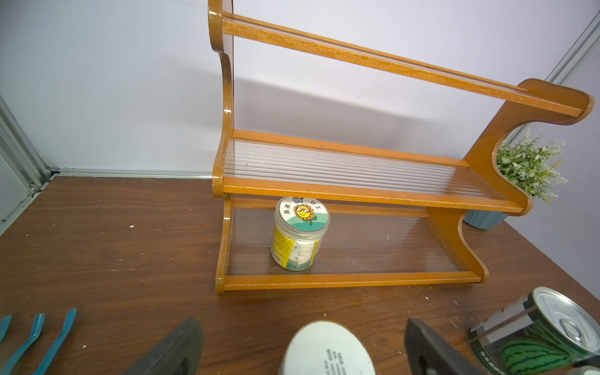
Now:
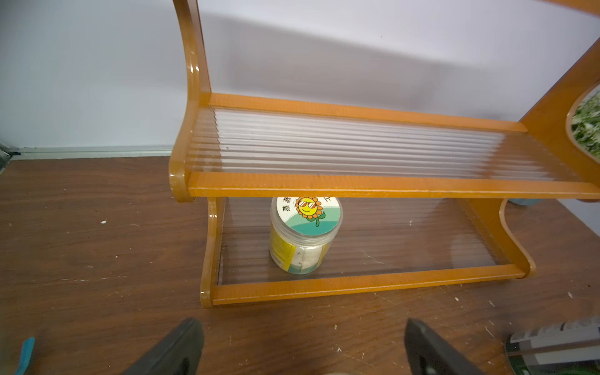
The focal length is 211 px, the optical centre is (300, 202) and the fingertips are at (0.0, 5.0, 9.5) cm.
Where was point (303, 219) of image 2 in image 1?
[300, 220]
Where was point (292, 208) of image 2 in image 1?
[292, 212]
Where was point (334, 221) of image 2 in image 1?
[323, 222]
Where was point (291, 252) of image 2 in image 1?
[290, 246]
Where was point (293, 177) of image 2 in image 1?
[294, 183]
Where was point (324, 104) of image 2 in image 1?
[315, 140]
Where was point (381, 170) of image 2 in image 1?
[356, 184]
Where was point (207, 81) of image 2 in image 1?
[232, 121]
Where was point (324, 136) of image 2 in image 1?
[315, 161]
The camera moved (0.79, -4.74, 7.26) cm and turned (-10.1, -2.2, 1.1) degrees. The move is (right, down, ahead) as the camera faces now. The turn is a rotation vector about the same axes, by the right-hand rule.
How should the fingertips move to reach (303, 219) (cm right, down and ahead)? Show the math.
Match in image 1: (300, 220)
Lens distortion: small
Without the rotation = (300, 220) rotated by (10.1, 2.2, -1.1) degrees = (308, 183)
Parallax in y = 183 − 219 = -36 px
Pixels from centre = 183 − 202 = -19 px
Depth = (focal length × move down − pixels from centre × move ahead) ÷ parallax = (211 × (-4.74) − (-19) × 7.26) ÷ (-36) = (-1000.14 − (-137.94)) ÷ (-36) = -862.2 ÷ (-36) = 24.0 cm
Right of the camera = (x − centre x) × depth ÷ focal length = (303 − 300) × 24.0 ÷ 211 = 0.3 cm
Down from the camera = (y − centre y) × depth ÷ focal length = (219 − 202) × 24.0 ÷ 211 = 1.9 cm
From the fingertips = (right, down, depth) − fingertips = (0.3, 1.9, 24.0) − (0.0, 5.0, 9.5) = (0.3, -3.1, 14.5) cm
Between the fingers? no
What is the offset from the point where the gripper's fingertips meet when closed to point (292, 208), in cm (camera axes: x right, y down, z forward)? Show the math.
Match in image 1: (292, 212)
Lens distortion: small
Without the rotation = (292, 212) rotated by (10.1, 2.2, -1.1) degrees = (300, 175)
Parallax in y = 175 − 208 = -33 px
Pixels from centre = 175 − 202 = -27 px
Depth = (focal length × move down − pixels from centre × move ahead) ÷ parallax = (211 × (-4.74) − (-27) × 7.26) ÷ (-33) = (-1000.14 − (-196.02)) ÷ (-33) = -804.12 ÷ (-33) = 24.4 cm
Right of the camera = (x − centre x) × depth ÷ focal length = (292 − 300) × 24.4 ÷ 211 = -0.9 cm
Down from the camera = (y − centre y) × depth ÷ focal length = (208 − 202) × 24.4 ÷ 211 = 0.7 cm
From the fingertips = (right, down, depth) − fingertips = (-0.9, 0.7, 24.4) − (0.0, 5.0, 9.5) = (-0.9, -4.3, 14.9) cm
Between the fingers? no
